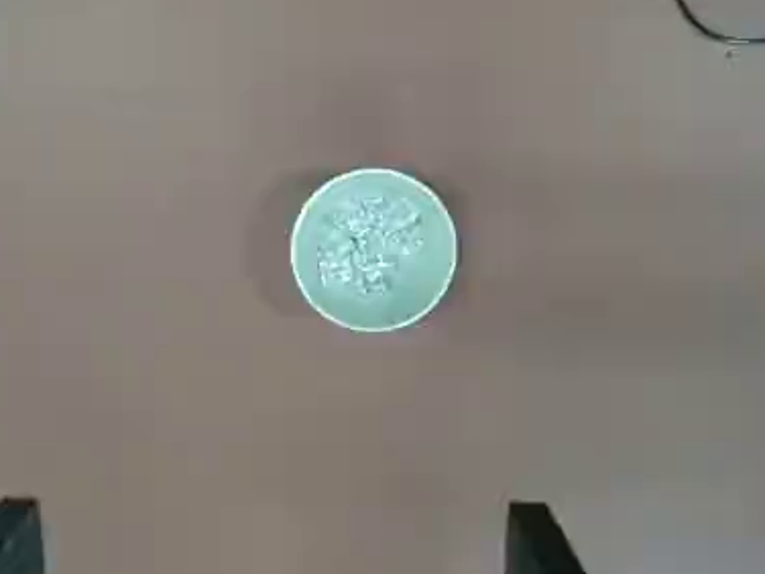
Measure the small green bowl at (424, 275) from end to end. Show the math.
Physical size ≈ 12.3 cm
Opposite edges: (291, 250), (456, 250)
Apparent size = 456 - 291 = 165 px
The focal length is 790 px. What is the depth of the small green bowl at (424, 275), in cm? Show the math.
Depth = focal length · physical size / apparent size = 790 · 12.3 / 165 = 58.9 cm
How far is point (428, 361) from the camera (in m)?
0.64
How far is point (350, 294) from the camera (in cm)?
62.0
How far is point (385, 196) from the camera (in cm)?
59.9
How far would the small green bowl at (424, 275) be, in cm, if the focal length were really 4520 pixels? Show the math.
Depth = focal length · physical size / apparent size = 4520 · 12.3 / 165 = 336.9 cm
